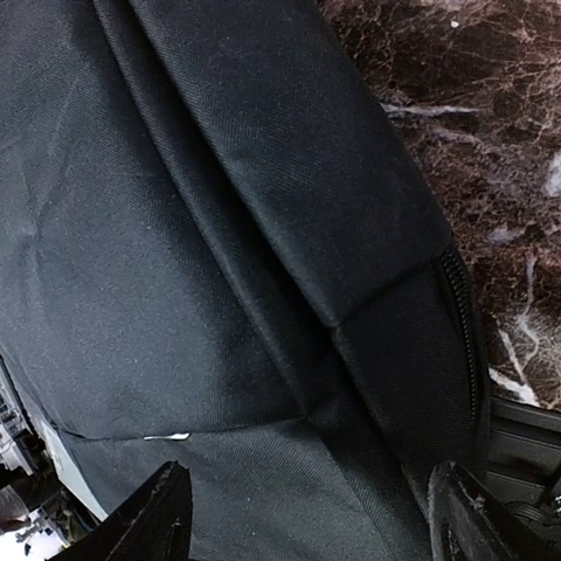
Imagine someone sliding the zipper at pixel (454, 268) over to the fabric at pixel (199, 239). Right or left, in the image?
left
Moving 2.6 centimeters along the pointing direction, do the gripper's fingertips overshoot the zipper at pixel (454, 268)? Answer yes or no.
No
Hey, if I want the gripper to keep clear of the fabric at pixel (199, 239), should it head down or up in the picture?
down
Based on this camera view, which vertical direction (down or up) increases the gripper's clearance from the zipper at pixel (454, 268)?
down
